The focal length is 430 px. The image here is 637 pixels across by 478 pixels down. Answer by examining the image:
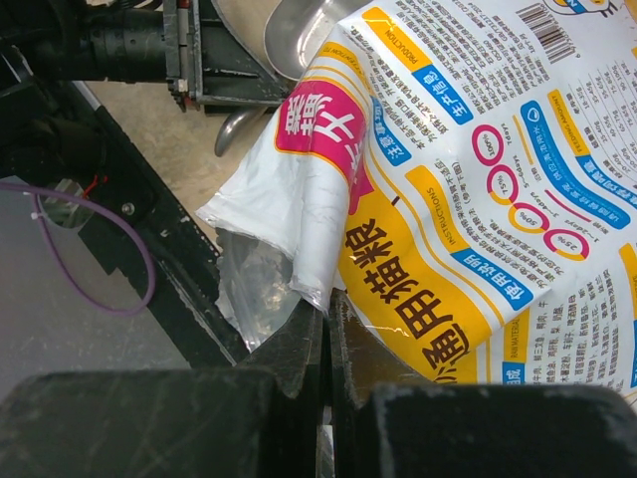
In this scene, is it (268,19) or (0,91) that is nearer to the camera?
(0,91)

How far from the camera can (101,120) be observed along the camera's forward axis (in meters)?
0.494

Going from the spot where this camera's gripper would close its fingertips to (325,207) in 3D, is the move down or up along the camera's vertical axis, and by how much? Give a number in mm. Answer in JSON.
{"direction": "up", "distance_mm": 38}

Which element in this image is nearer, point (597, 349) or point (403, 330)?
point (403, 330)

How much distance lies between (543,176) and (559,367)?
0.288 feet

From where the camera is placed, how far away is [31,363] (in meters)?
0.562

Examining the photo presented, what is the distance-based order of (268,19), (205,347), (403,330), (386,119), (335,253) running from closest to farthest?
1. (335,253)
2. (403,330)
3. (386,119)
4. (268,19)
5. (205,347)

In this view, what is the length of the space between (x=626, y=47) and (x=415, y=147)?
0.491ft

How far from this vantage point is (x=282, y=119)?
19.7 cm

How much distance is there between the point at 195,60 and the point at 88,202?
0.230m

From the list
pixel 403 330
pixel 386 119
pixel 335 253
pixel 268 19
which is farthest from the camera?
pixel 268 19

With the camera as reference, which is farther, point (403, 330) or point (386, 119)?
point (386, 119)

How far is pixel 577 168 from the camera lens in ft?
0.662

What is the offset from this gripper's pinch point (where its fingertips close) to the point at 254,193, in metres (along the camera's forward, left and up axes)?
(0.048, 0.031, 0.049)

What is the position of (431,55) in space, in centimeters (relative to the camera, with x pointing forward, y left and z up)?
(19.1, -5.0, 8.2)

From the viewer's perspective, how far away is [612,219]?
0.193m

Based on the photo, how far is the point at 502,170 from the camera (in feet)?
0.626

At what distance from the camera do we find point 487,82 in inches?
7.58

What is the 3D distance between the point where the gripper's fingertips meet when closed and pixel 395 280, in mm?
38

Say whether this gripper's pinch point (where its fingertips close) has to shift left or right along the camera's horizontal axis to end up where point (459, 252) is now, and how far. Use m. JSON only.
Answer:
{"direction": "right", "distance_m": 0.057}

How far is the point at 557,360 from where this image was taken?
0.190 m

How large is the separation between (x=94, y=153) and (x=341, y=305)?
442 millimetres

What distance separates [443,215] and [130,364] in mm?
452

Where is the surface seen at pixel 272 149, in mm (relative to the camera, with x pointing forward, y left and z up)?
(200, 21, 41)

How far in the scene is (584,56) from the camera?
21.3 centimetres

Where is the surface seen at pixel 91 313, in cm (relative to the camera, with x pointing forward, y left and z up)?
(52.0, 27.2, -8.9)

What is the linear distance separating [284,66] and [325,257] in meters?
0.319
